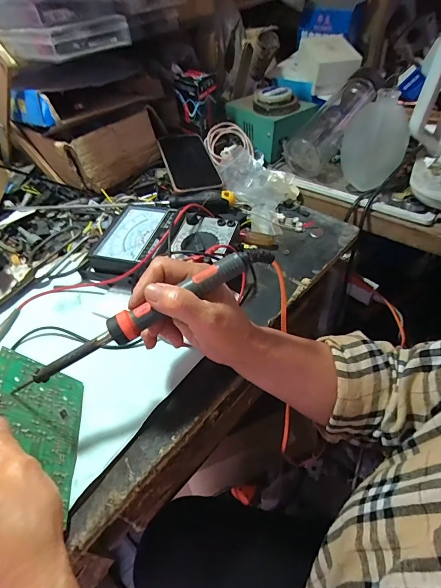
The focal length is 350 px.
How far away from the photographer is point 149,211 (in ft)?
1.563

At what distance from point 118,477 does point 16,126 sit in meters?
0.561

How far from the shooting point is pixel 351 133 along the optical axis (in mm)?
538

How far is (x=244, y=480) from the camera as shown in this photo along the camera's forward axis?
65.7cm

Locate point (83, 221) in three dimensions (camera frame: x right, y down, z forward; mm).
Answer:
(-219, -117, 562)

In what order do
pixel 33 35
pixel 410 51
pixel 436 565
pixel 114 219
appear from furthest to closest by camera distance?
1. pixel 410 51
2. pixel 114 219
3. pixel 33 35
4. pixel 436 565

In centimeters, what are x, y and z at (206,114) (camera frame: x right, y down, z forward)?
(-2.4, -29.9, 58.6)

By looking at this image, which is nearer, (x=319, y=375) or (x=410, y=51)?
(x=319, y=375)

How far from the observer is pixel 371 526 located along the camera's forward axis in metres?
0.284

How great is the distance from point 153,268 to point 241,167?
1.157ft

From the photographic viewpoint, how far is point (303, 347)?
0.340 meters

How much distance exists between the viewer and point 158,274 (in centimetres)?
29.2

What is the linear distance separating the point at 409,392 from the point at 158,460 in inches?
9.53

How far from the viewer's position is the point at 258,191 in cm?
55.2

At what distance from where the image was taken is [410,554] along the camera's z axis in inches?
10.02

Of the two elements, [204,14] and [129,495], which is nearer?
[129,495]

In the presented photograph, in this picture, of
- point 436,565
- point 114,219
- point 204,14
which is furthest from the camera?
point 204,14

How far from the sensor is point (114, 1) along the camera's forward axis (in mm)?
440

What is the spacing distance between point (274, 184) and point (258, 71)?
19.4 cm

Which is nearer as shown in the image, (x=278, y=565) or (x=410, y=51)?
(x=278, y=565)

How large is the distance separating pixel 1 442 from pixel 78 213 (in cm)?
39.8

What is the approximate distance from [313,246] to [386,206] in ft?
0.444

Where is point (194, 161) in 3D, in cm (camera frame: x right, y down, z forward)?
(-4.8, -24.3, 64.3)
